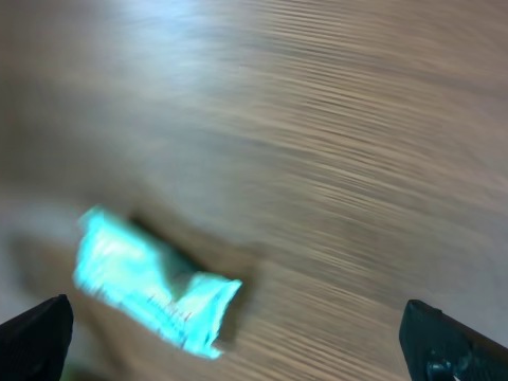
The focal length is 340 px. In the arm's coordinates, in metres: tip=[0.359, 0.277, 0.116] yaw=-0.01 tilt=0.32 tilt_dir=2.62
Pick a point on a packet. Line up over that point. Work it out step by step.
Packet: pixel (134, 273)
Spot straight below the gripper: (294, 190)
Error right in the image ≈ -0.105 m
Error up in the image ≈ -0.063 m
Image right, in the arm's axes = (cos(yaw), sin(yaw)) = (cos(-0.01), sin(-0.01)) = (1.000, -0.010)
Image up, in the arm's axes = (-sin(yaw), cos(yaw)) = (0.010, 1.000)
Move = error right × image right + error up × image up = -0.105 × (1.000, -0.010) + (-0.063) × (0.010, 1.000) = (-0.106, -0.062) m
Goal = tip + move = (0.359, 0.277) + (-0.106, -0.062) = (0.253, 0.215) m
Length of the move = √((-0.106)² + (-0.062)²) = 0.123 m
Lined up before moving (within 0.02 m)? 0.123 ≥ 0.02, so no
